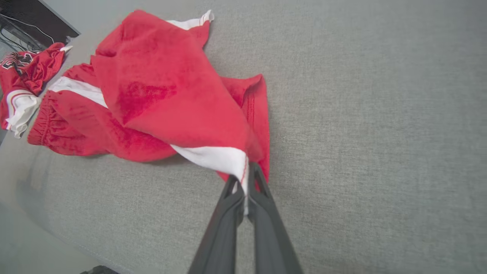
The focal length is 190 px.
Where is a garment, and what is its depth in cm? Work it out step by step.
Location: (159, 99)
Endpoints: (147, 161), (169, 22)
Size in the image = √((169 − 147)² + (161 − 22)²) = 141 px
Real size ≈ 13.7 cm
Depth = focal length × real size ÷ size in the image = 190 × 13.7 ÷ 141 = 18.5 cm
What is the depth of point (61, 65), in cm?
41.7
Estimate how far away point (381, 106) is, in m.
0.135
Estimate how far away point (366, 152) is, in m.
0.129
